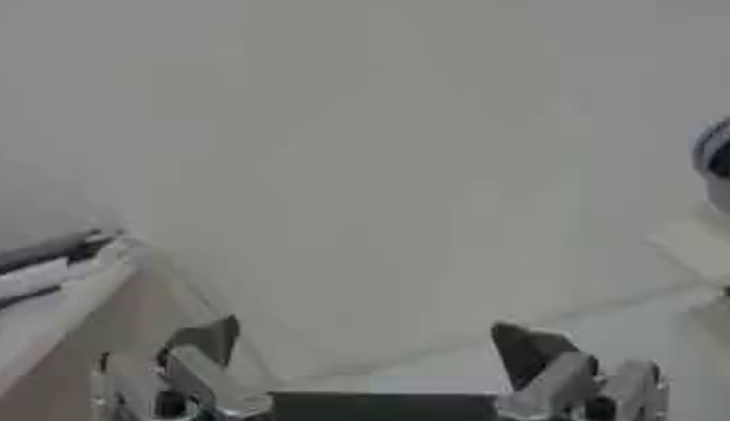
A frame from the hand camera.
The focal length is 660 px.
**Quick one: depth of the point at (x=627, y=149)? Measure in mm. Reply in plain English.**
668 millimeters.

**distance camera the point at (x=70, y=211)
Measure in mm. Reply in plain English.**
The point at (x=70, y=211) sits about 739 millimeters away.

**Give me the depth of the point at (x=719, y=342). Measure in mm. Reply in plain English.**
Roughly 374 millimeters from the viewpoint.

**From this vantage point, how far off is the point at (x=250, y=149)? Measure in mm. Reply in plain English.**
I'd estimate 700 millimeters.

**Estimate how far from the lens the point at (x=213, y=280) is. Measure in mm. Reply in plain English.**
749 millimeters from the camera.

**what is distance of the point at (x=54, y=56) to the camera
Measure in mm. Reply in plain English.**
Around 689 millimeters.

